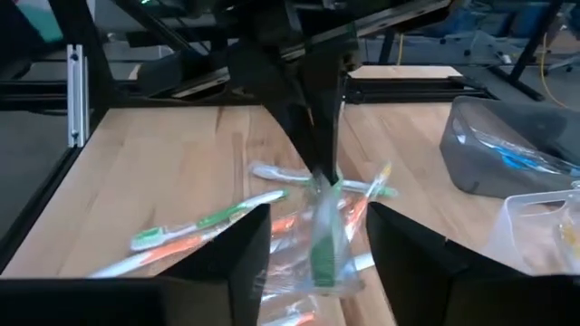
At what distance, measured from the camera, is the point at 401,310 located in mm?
79

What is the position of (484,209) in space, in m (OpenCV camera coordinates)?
(0.246, 0.062, 0.380)

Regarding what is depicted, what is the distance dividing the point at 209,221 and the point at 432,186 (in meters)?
0.301

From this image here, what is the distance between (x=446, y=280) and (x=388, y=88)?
59.5cm

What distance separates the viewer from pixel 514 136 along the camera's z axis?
1.671 ft

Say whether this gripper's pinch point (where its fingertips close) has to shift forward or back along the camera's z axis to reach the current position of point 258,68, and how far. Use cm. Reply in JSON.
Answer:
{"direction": "forward", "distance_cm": 4.9}

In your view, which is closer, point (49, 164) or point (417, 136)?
point (49, 164)

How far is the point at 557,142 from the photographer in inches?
18.27

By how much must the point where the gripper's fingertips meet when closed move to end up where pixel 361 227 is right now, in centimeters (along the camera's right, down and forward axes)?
(6.6, 5.8, 23.6)

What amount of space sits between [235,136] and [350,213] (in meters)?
0.222

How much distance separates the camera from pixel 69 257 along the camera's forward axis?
290 mm

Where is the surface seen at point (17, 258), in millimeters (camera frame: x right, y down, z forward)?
(-275, 95, 285)

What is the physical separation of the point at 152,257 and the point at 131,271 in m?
0.021

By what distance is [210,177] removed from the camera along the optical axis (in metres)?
0.392

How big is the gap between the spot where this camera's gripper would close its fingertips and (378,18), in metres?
0.112

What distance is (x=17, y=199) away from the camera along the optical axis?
34.1cm

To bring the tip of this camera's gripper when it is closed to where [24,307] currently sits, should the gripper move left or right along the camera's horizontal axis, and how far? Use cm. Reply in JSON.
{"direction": "left", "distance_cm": 4.3}

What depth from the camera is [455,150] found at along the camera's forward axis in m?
0.418

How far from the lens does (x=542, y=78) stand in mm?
2993

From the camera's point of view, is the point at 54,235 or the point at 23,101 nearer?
the point at 54,235

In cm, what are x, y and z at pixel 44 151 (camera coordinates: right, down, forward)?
(-35.6, -1.5, 40.8)

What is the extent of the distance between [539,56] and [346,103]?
3770 mm

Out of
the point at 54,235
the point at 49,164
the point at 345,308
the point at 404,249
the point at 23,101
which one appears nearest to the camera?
the point at 404,249

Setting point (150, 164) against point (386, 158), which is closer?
point (150, 164)

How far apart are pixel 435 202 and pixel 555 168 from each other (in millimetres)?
185

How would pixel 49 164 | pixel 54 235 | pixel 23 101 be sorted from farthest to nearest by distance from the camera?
1. pixel 23 101
2. pixel 49 164
3. pixel 54 235

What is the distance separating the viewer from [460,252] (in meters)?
0.068
